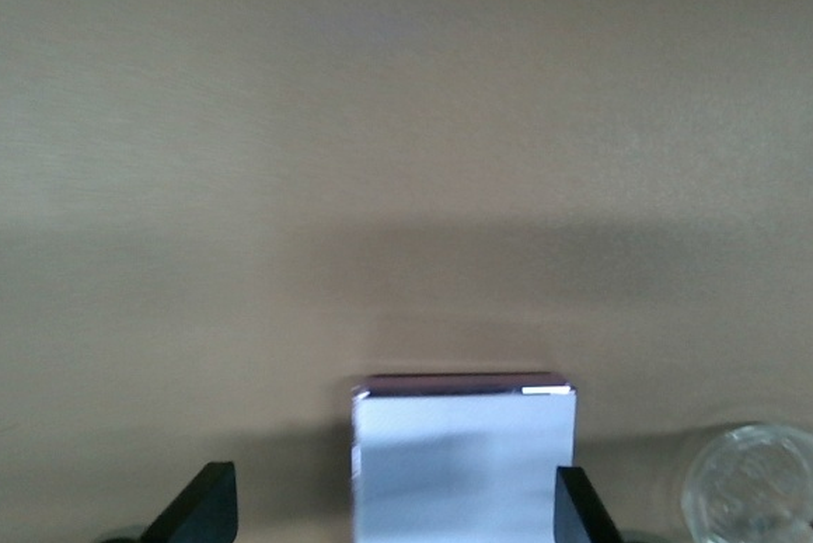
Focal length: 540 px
1. Do you know how far the fingertips are from the phone at (456, 453)?
I estimate 2.6 cm.
